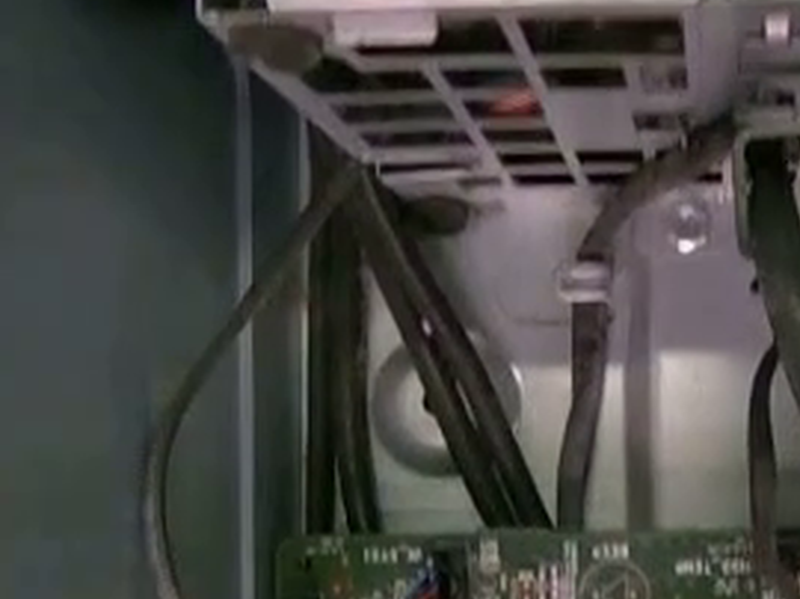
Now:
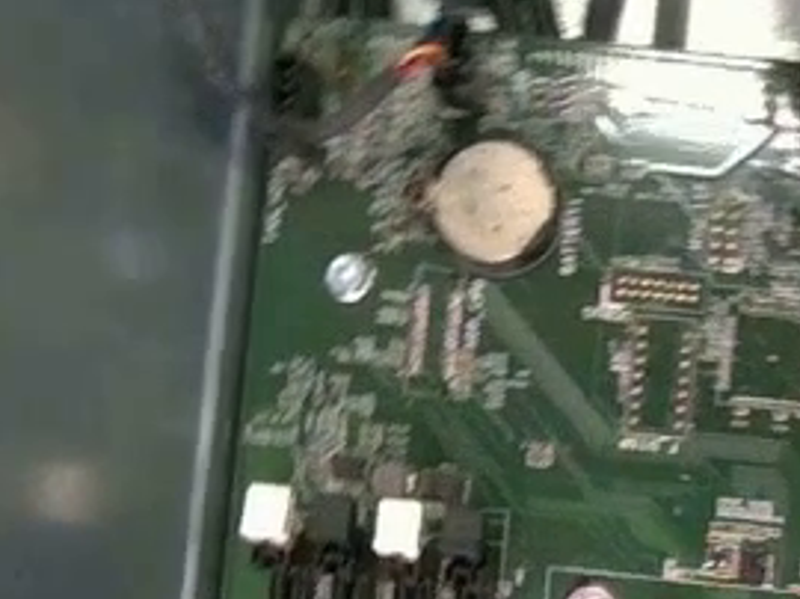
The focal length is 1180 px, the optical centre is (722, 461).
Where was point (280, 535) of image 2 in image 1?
out of view
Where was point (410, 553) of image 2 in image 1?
out of view
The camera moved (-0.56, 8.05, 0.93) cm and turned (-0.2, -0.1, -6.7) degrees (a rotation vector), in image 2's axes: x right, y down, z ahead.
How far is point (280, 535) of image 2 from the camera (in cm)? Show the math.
Same point in image 1: out of view, so can't triangulate
Estimated depth ≈ 18.1 cm
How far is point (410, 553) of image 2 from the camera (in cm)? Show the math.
Same point in image 1: out of view, so can't triangulate
Estimated depth ≈ 18.1 cm
